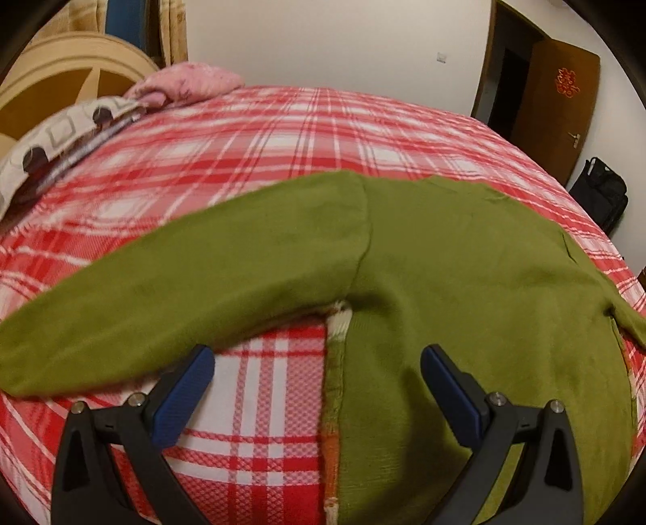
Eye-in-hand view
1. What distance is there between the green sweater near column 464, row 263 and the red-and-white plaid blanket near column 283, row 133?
338 mm
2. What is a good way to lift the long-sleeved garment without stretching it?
Support it from both shoulders
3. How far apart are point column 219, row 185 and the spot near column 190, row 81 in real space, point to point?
835 mm
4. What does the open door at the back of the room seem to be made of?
Brown wood
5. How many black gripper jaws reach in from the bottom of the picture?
There are two gripper jaws.
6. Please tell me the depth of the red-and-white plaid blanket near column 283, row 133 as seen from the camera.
357 mm
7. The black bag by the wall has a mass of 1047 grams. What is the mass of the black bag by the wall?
The black bag has a mass of 1047 grams.
